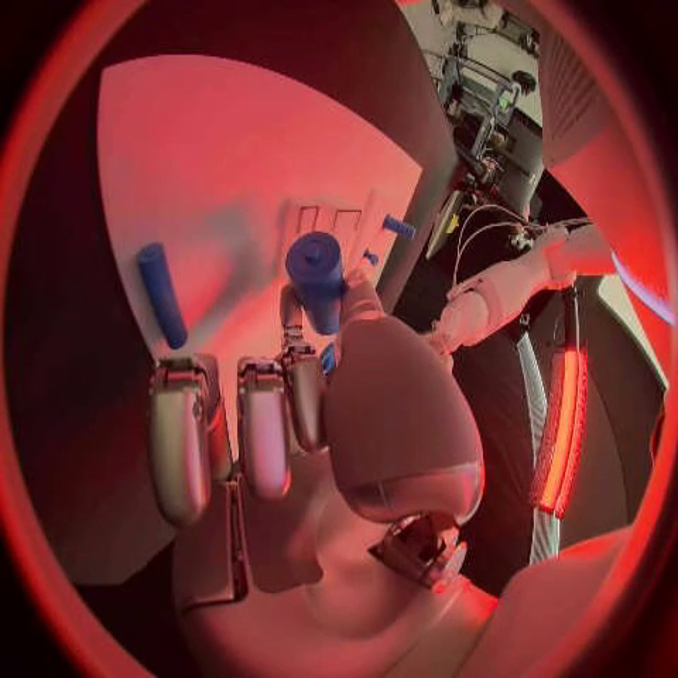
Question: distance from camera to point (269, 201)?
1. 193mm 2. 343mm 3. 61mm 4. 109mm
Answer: 4.

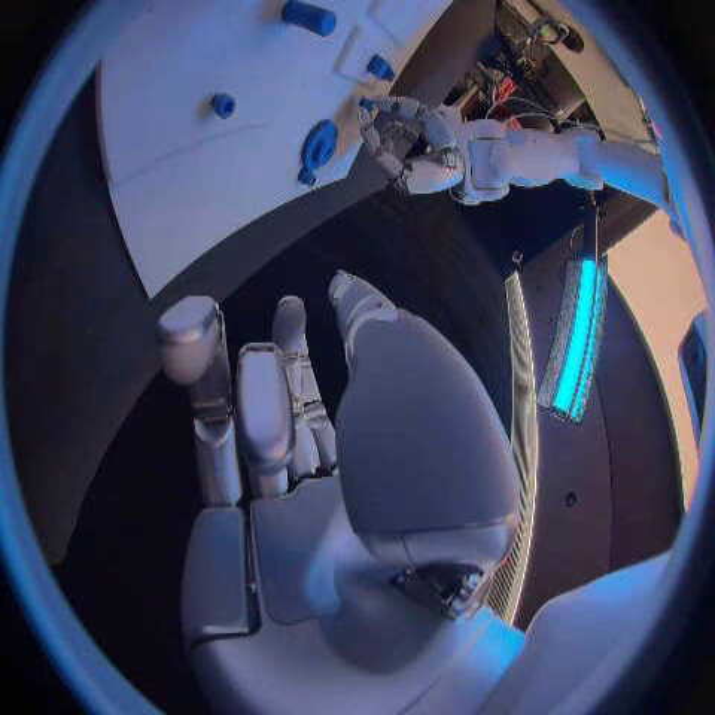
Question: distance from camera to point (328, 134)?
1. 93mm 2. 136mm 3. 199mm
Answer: 3.

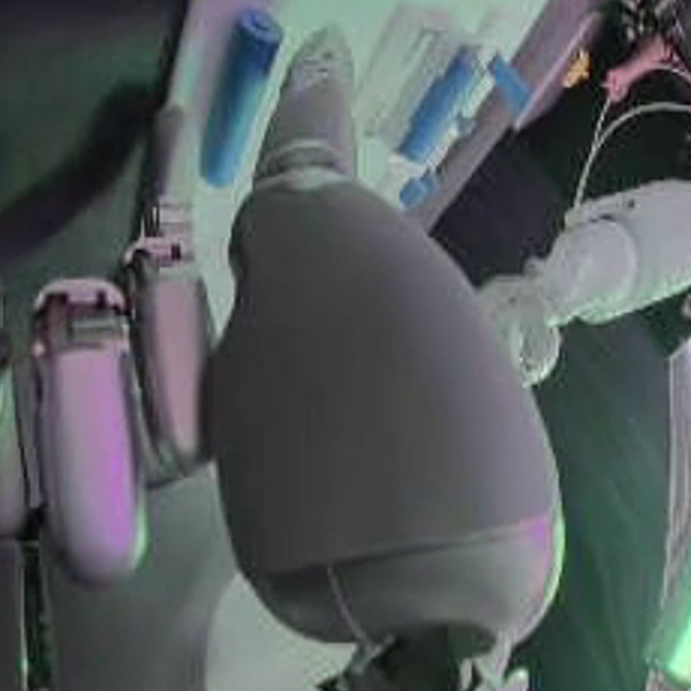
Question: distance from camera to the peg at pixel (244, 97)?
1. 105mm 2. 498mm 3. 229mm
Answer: 1.

